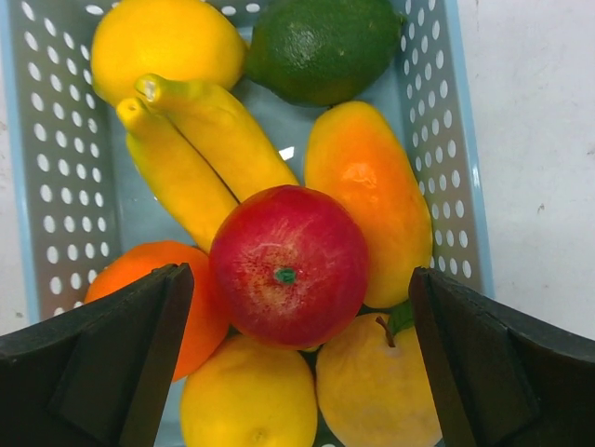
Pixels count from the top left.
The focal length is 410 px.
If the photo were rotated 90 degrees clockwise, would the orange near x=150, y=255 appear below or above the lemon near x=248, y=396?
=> above
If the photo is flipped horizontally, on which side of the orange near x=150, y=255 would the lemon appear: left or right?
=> left
